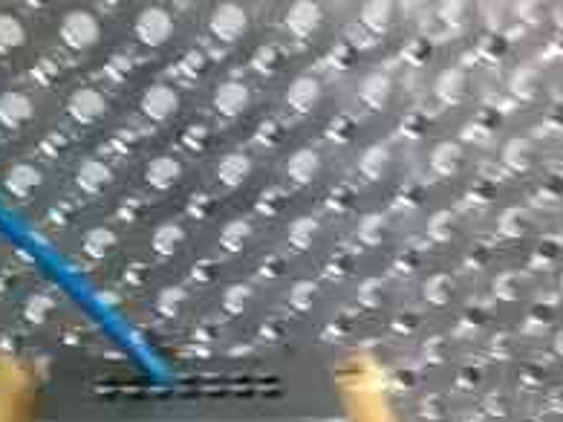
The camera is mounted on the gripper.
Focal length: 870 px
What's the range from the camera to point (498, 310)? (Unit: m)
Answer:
0.287 m
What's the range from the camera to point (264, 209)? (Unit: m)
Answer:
0.265 m
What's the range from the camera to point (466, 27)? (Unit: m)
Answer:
0.257 m
